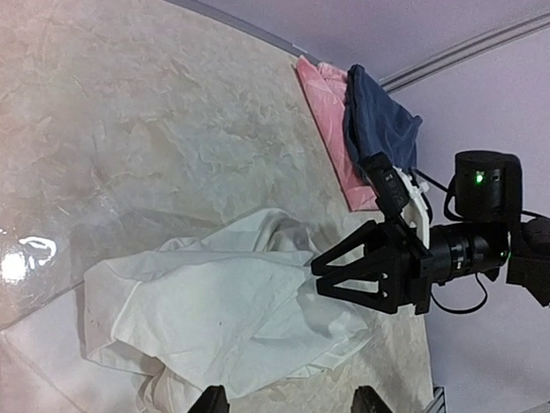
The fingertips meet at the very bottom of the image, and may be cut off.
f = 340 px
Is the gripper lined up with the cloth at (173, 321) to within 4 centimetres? no
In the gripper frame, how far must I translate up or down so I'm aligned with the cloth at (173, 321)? down by 5.7 centimetres
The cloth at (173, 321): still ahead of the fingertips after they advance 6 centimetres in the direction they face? yes
